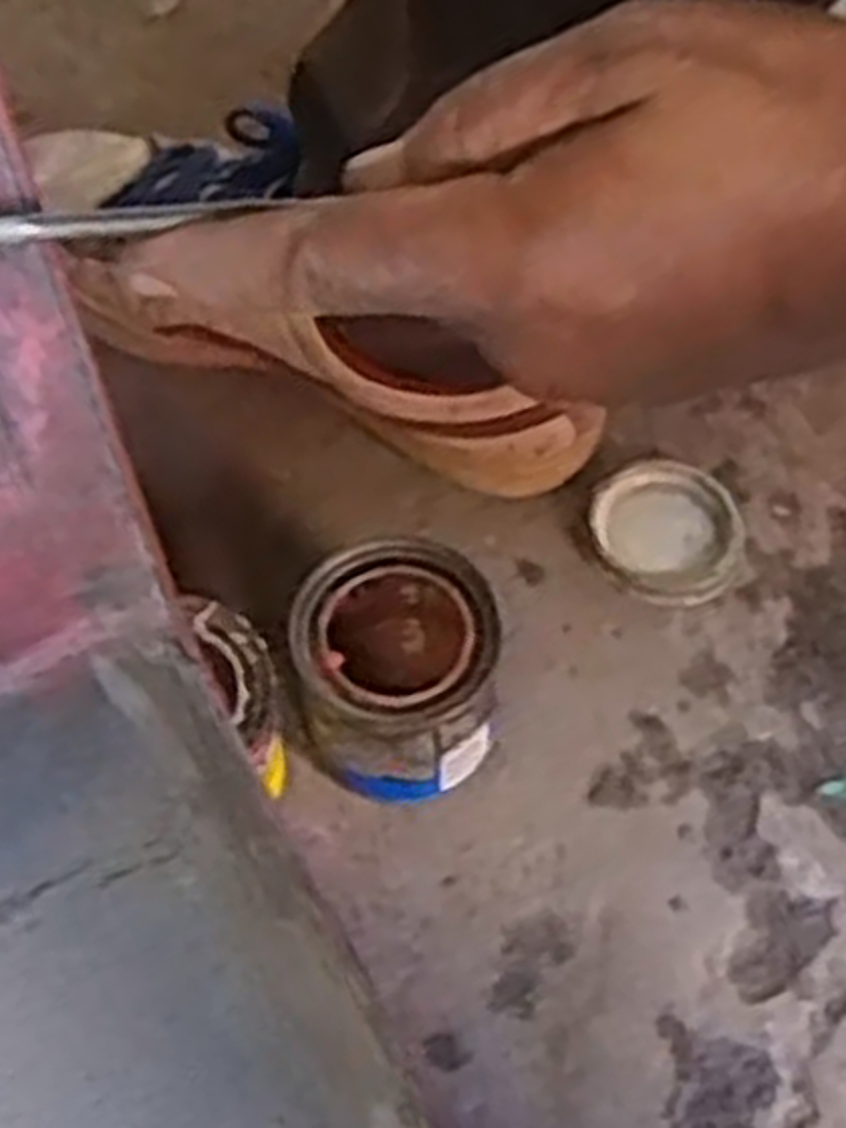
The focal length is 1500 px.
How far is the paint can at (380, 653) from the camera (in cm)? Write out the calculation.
Opposite edges: (392, 538), (392, 801)
Actual size: about 9.6 cm
Size in pixels = 801 - 538 = 263 px
Depth = focal length * actual size / size in pixels = 1500 * 9.6 / 263 = 54.8 cm
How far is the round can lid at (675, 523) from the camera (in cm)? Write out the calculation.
Opposite edges: (587, 530), (746, 530)
Actual size: about 6.4 cm
Size in pixels = 746 - 587 = 159 px
Depth = focal length * actual size / size in pixels = 1500 * 6.4 / 159 = 60.4 cm
